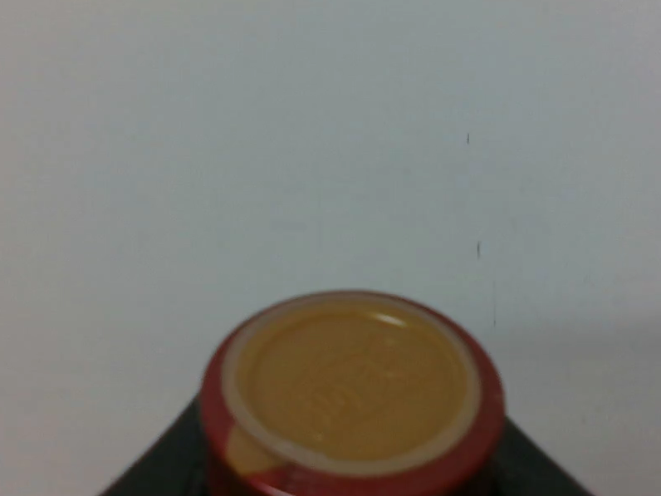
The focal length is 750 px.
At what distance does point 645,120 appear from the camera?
260mm

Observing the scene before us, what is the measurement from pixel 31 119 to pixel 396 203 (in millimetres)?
136

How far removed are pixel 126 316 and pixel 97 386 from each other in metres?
0.050

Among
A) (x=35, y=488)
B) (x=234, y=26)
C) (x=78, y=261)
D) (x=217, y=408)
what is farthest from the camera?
(x=35, y=488)

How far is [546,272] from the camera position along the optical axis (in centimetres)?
30.0

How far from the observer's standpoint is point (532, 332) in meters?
0.319

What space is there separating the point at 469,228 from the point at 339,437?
0.710 ft

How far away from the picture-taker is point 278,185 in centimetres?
27.9

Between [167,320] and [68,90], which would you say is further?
[167,320]

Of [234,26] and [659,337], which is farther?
[659,337]

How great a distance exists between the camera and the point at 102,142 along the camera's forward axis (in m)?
0.273

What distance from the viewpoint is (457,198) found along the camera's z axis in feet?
0.919

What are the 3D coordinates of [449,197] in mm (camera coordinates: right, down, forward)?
(44, -19, 280)

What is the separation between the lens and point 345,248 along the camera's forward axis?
0.970 ft

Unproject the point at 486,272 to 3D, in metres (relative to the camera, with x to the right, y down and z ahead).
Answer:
(0.062, 0.010, 0.301)

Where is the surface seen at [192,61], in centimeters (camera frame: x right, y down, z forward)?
(-4.7, -6.3, 25.2)

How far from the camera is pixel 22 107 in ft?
0.875

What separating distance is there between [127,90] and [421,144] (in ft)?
0.343

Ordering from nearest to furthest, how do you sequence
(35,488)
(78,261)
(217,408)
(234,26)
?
(217,408), (234,26), (78,261), (35,488)

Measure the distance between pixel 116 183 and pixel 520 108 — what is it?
150mm

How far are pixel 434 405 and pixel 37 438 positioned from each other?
342 millimetres

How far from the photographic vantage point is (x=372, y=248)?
0.295m

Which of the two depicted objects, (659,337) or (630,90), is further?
(659,337)
